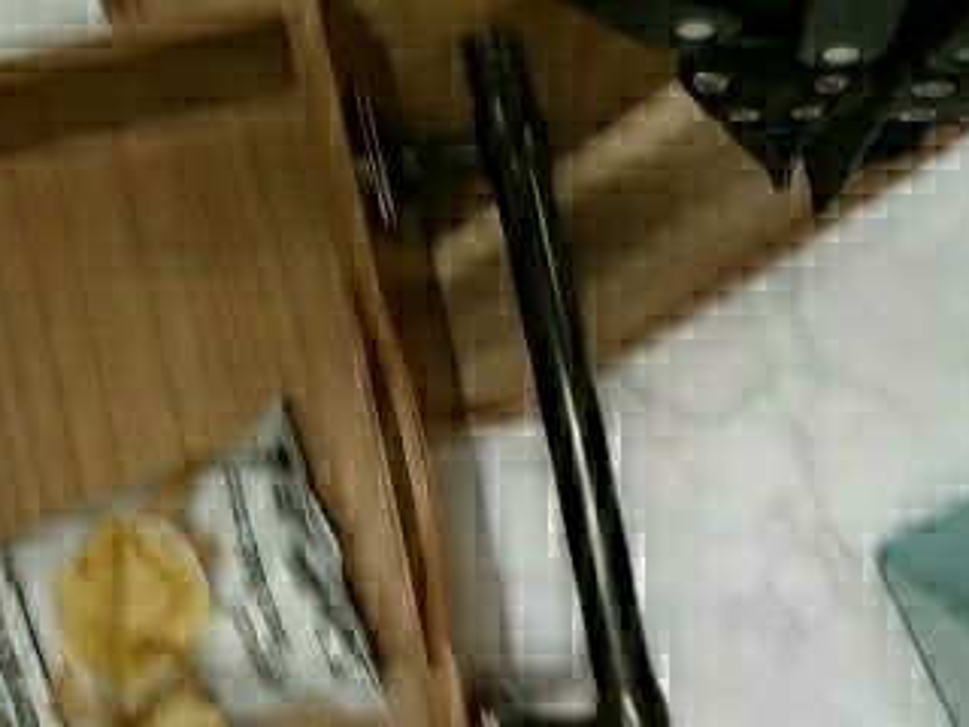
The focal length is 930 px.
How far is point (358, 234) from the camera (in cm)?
30.7
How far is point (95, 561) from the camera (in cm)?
35.0
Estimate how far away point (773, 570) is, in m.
0.42
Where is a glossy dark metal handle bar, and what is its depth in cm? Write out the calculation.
Position in the image: (507, 122)
Edges: (538, 386), (591, 375)
Size in the image = √((591 − 538)² + (386 − 375)²) = 54 px
Actual size ≈ 2.0 cm
Distance = focal length × actual size ÷ size in the image = 930 × 2.0 ÷ 54 = 34.4 cm
